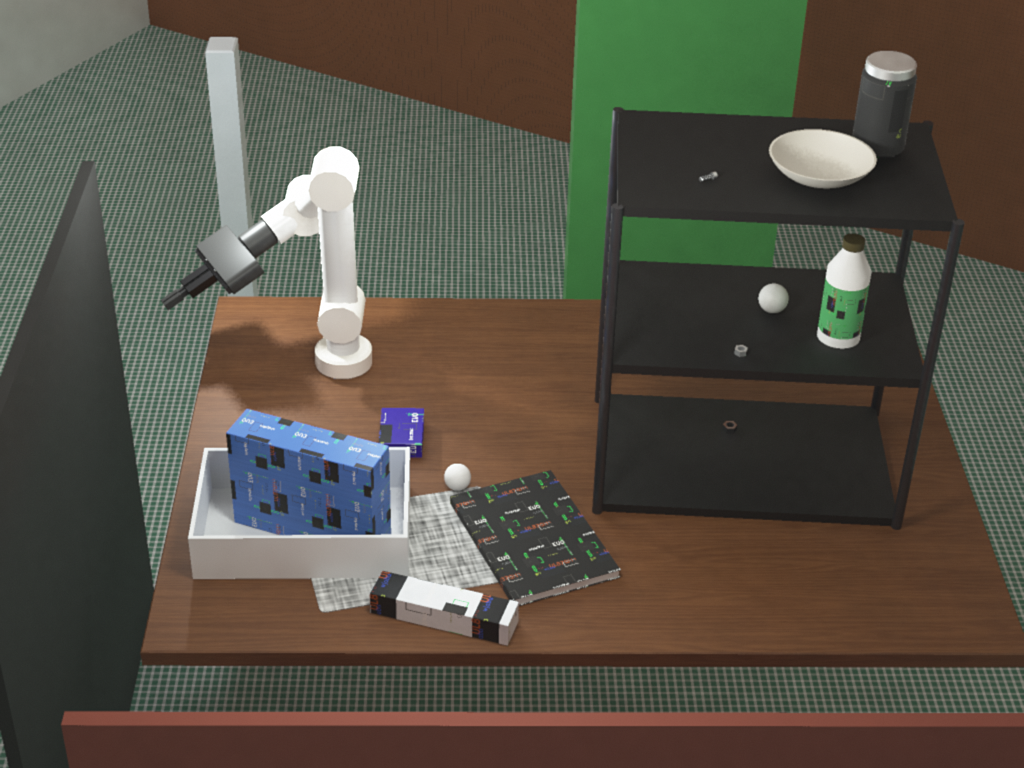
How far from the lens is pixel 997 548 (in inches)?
140.25

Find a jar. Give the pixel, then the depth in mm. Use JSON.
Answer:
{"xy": [885, 102], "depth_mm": 2279}

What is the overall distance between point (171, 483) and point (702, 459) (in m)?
1.49

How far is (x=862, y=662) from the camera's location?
2305 millimetres

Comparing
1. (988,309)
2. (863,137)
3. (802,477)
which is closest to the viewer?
(863,137)

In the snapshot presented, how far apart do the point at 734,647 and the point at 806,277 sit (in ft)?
1.94

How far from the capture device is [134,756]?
1899 millimetres

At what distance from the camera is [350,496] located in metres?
2.36

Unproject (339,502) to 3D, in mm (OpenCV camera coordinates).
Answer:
(-240, 165, 2371)

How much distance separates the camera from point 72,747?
1.89 meters

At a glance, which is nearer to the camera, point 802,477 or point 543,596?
point 543,596

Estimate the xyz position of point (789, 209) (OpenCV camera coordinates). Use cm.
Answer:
(36.1, -22.7, 221.7)

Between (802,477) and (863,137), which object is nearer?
(863,137)

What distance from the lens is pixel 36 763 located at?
245.9cm

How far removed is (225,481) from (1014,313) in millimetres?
2455

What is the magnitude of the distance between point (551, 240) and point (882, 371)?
7.296ft

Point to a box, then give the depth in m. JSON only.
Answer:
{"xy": [306, 479], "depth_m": 2.370}

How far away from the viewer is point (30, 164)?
4.79m

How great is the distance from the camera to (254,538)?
234.1 centimetres
